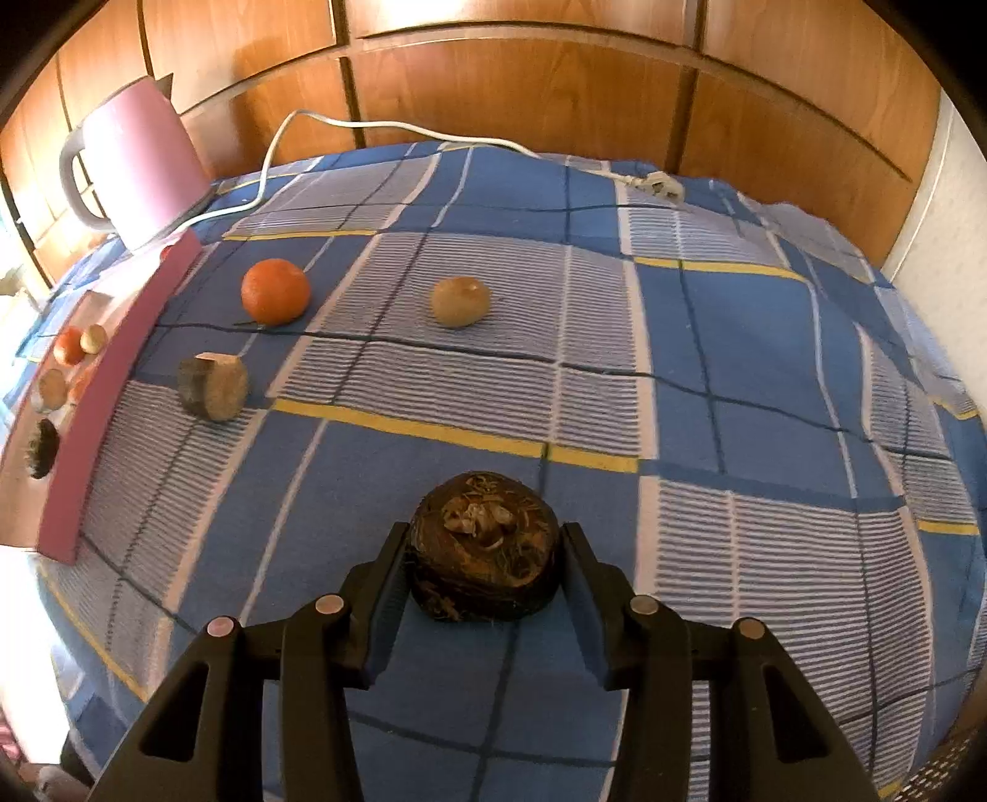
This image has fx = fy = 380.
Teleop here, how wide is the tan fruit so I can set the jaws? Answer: 0.030 meters
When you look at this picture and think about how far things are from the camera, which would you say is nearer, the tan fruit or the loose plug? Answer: The tan fruit
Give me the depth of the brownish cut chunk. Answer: 0.135 meters
